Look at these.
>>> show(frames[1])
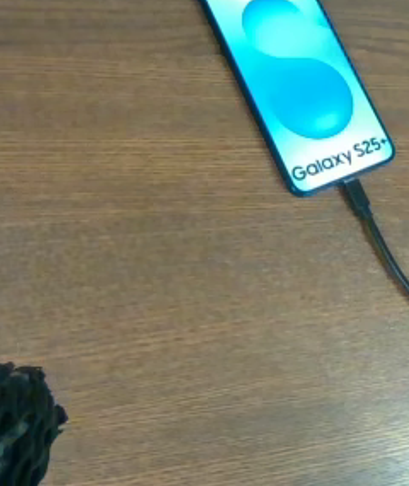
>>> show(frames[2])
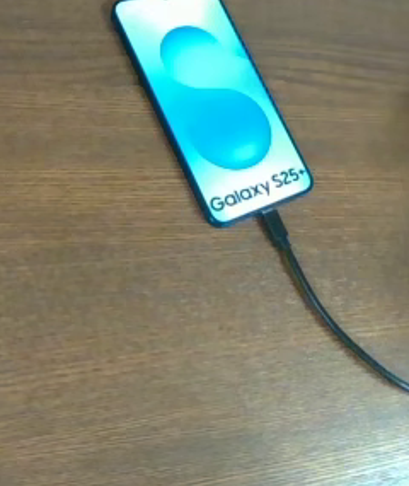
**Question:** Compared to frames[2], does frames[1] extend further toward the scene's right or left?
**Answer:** left

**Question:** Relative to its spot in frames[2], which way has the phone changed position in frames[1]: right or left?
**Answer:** right

